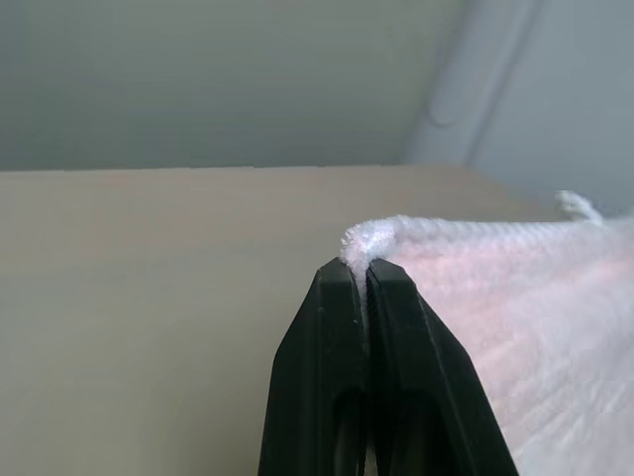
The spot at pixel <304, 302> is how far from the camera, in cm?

Its depth is about 7.6 centimetres.

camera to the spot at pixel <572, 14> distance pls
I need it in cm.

Somewhere near 84.0 centimetres.

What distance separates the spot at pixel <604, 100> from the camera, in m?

Estimated at 0.825 metres.

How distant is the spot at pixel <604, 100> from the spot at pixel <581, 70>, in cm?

About 8.5 centimetres.

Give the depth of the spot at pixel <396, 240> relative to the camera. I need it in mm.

Roughly 108 millimetres from the viewpoint.

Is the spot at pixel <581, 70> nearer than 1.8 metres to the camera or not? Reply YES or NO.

YES

